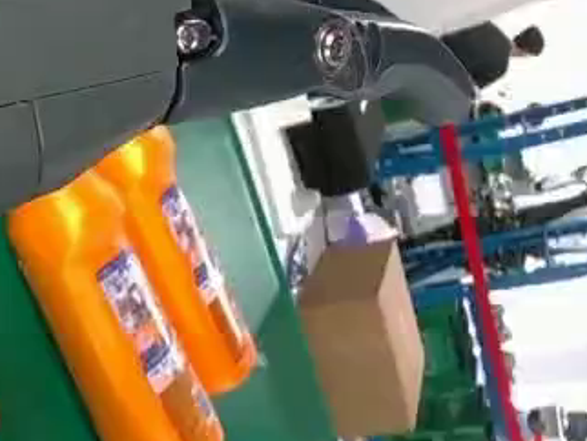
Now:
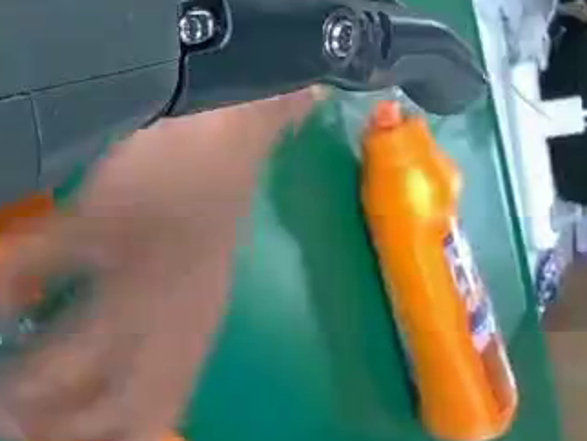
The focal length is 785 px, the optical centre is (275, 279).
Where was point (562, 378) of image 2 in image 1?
[321, 353]
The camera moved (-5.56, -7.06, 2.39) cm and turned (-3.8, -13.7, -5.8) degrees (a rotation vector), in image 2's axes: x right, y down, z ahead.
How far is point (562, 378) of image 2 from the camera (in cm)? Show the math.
Same point in image 1: (321, 353)
Lens distortion: small
Without the rotation = (321, 353) rotated by (3.8, 13.7, 5.8) degrees = (509, 317)
Parallax in y = 317 - 378 = -61 px
Pixels from centre = 317 - 279 = 38 px
Depth = (focal length · move down - pixels from centre · move ahead) / parallax = (785 · (-7.06) - 38 · 2.39) / (-61) = (-5542.1 - 90.82) / (-61) = -5632.92 / (-61) = 92.3 cm
